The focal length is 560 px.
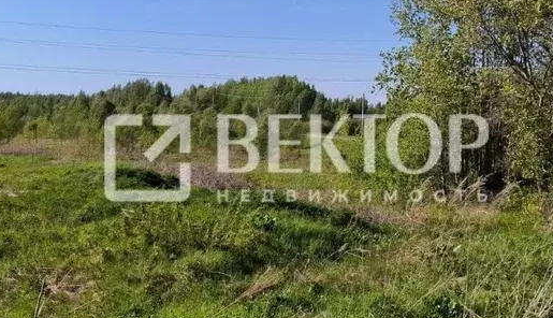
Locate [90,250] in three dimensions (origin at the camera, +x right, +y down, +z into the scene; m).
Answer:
(-2.33, 1.16, 7.17)

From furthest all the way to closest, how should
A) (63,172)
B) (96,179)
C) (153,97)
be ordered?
(153,97), (63,172), (96,179)

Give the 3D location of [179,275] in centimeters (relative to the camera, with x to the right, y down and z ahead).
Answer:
(-107, 130, 631)

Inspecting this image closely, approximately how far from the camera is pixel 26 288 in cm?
591

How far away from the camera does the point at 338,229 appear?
8473 millimetres

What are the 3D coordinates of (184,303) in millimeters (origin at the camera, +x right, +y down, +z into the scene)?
(-916, 1442, 5640)

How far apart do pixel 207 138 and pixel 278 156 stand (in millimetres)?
4425

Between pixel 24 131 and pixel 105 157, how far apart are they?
14758 millimetres

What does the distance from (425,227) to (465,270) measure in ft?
8.35

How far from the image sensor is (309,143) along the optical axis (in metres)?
17.8

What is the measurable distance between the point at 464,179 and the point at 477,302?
7.33m

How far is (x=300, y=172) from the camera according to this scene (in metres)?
16.2

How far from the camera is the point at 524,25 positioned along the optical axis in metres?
10.6

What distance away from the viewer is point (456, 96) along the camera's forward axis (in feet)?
38.7

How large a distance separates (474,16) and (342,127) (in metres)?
5.85

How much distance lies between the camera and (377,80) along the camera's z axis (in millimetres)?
13552

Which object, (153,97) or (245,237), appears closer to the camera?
(245,237)

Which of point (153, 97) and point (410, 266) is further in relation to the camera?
point (153, 97)

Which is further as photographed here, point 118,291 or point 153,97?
point 153,97

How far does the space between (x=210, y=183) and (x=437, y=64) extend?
5.46 meters

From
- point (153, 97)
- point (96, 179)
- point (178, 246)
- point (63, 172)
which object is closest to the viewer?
point (178, 246)

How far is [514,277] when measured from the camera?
5.70 meters

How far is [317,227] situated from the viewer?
27.2 ft
